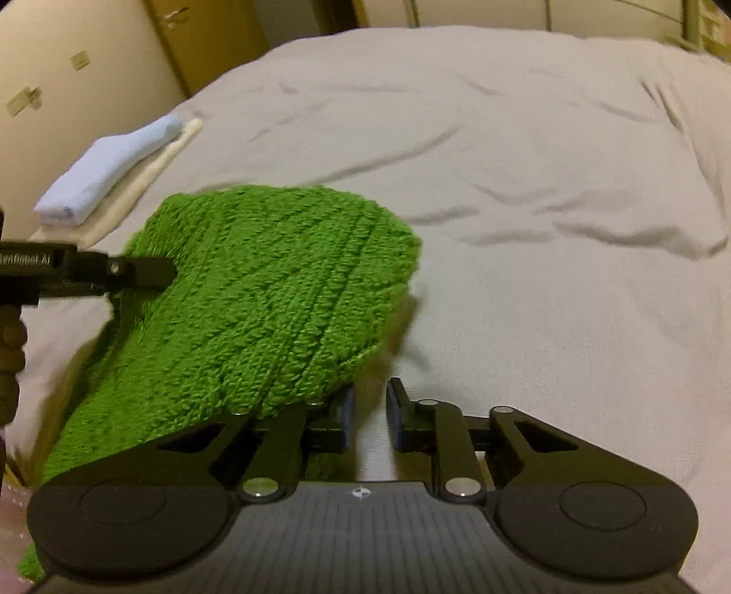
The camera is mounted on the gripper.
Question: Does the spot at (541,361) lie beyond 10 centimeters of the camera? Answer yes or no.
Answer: Yes.

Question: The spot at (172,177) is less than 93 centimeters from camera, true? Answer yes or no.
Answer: Yes.

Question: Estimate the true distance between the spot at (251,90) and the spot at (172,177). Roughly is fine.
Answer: Approx. 26 centimeters.

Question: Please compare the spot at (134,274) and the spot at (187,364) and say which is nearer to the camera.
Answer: The spot at (187,364).

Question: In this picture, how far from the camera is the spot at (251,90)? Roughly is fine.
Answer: Approx. 52 centimeters.

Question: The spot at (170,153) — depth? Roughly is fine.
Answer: Approx. 45 centimeters.

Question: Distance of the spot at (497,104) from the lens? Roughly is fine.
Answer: Approx. 34 centimeters.

